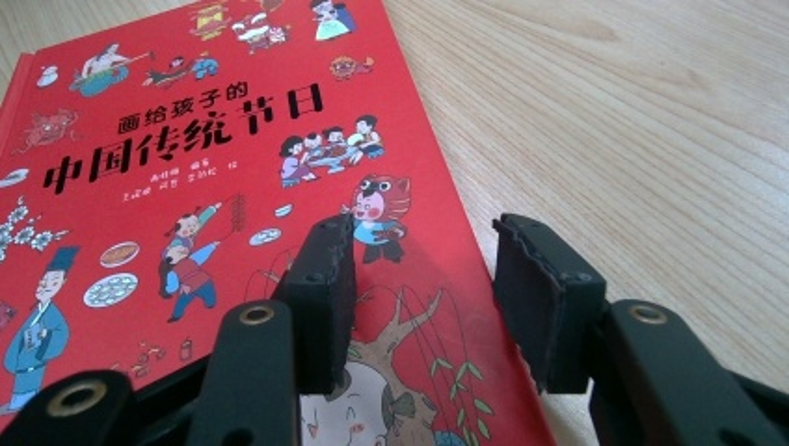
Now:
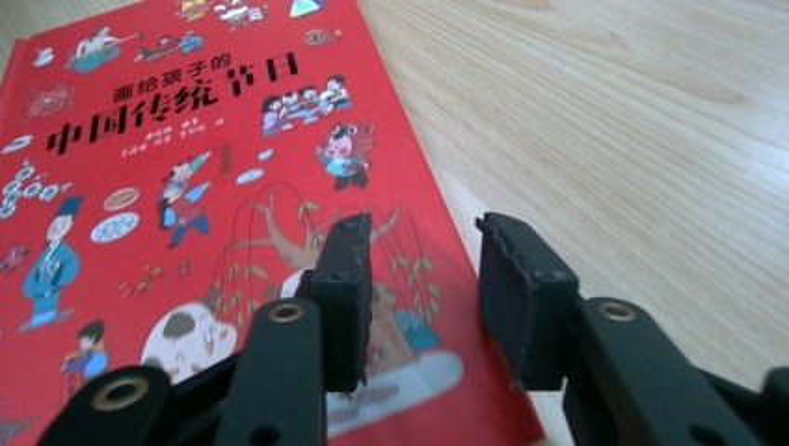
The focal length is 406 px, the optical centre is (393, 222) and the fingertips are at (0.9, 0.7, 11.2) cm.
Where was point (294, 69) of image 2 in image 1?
[319, 105]
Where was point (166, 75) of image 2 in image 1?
[176, 104]
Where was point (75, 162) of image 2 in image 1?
[72, 205]
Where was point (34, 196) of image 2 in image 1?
[25, 243]
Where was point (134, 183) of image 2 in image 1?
[135, 235]
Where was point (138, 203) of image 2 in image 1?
[138, 261]
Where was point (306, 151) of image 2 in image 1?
[330, 209]
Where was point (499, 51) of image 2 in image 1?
[555, 88]
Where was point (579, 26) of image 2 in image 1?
[650, 62]
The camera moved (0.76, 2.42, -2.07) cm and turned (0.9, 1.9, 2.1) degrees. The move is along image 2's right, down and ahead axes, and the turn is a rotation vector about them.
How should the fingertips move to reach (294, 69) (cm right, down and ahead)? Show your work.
Match in image 1: (319, 105)
Lens distortion: small
Without the rotation = (319, 105) rotated by (-0.9, -1.9, -2.1) degrees = (301, 114)
Disparity in y = 114 - 69 = 45 px
Pixels from centre = 114 - 222 = -108 px
Depth = (focal length * move down - pixels from centre * move ahead) / disparity = (406 * 2.42 - (-108) * (-2.07)) / 45 = (982.52 - 223.56) / 45 = 758.96 / 45 = 16.9 cm
Right of the camera = (x - centre x) * depth / focal length = (294 - 393) * 16.9 / 406 = -4.1 cm
Down from the camera = (y - centre y) * depth / focal length = (69 - 222) * 16.9 / 406 = -6.4 cm
Offset = (right, down, depth) - fingertips = (-4.1, -6.4, 16.9) - (0.9, 0.7, 11.2) = (-5.0, -7.1, 5.7) cm
Between the fingers? no
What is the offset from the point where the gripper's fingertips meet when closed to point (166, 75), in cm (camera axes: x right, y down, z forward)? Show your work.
Match in image 1: (176, 104)
Lens distortion: small
Without the rotation = (176, 104) rotated by (-0.9, -1.9, -2.1) degrees = (155, 117)
Disparity in y = 117 - 75 = 42 px
Pixels from centre = 117 - 222 = -105 px
Depth = (focal length * move down - pixels from centre * move ahead) / disparity = (406 * 2.42 - (-105) * (-2.07)) / 42 = (982.52 - 217.35) / 42 = 765.17 / 42 = 18.2 cm
Right of the camera ≈ -10.3 cm
Down from the camera ≈ -6.7 cm
Offset = (right, down, depth) - fingertips = (-10.3, -6.7, 18.2) - (0.9, 0.7, 11.2) = (-11.2, -7.4, 7.0) cm
Between the fingers? no
